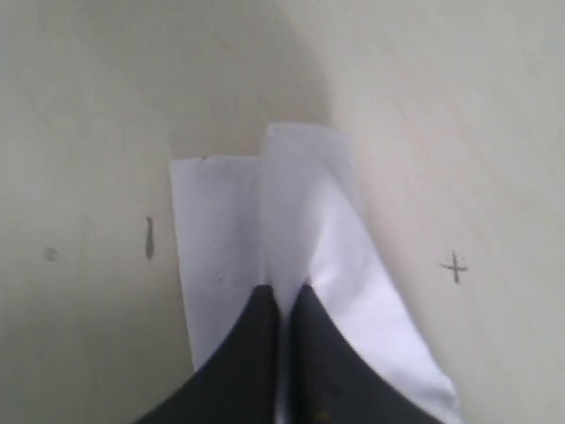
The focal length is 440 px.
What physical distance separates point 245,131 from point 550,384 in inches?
5.30

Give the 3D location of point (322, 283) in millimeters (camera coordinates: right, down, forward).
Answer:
(12, 22, 140)

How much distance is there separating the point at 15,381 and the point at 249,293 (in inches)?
3.05

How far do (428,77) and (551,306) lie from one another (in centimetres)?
9.0

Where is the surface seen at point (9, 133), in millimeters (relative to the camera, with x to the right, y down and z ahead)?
(-90, -26, 147)

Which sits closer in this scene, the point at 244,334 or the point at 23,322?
the point at 244,334

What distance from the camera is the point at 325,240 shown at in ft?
0.474

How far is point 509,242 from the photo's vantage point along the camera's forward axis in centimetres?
15.6

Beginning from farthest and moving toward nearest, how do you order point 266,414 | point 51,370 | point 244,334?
point 51,370, point 244,334, point 266,414

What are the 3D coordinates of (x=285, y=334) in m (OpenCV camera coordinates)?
(0.001, 0.029, 0.106)

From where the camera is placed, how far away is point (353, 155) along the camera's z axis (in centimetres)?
15.4

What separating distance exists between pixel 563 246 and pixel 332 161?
86 millimetres

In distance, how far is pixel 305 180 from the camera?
0.148 meters

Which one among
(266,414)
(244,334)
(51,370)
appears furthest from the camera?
(51,370)

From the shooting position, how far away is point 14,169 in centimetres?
14.7

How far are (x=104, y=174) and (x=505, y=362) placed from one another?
0.488ft

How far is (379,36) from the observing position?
0.158m

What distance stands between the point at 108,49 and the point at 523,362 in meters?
0.177

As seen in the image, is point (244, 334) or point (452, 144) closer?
point (244, 334)

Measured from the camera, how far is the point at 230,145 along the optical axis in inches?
5.96

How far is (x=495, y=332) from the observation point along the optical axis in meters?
0.154

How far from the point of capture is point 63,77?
5.89 inches
